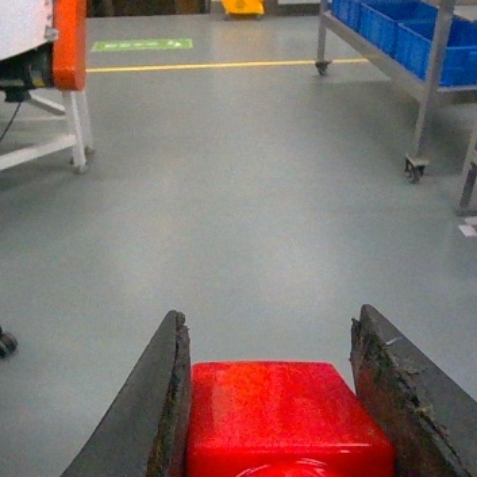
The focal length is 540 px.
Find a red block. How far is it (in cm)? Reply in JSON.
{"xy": [280, 431], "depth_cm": 8.1}
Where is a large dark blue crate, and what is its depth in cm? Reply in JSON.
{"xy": [412, 33], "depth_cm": 222.0}
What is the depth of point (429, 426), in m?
0.068
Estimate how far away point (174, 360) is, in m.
0.082
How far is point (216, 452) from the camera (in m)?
0.078
